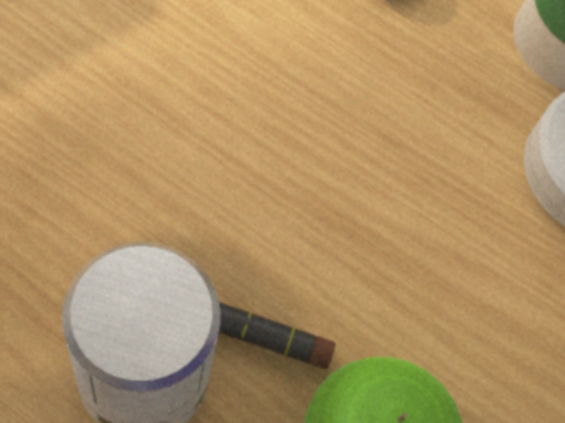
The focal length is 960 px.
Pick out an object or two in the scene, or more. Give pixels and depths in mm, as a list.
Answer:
- can (141, 338): 436 mm

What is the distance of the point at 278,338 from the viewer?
1.781ft

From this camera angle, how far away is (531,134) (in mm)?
628

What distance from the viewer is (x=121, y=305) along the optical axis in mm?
442

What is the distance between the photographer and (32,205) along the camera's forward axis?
0.576m

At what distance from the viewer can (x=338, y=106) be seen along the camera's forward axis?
2.081 feet

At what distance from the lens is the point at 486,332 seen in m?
0.578

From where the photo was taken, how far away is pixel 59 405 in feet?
1.729
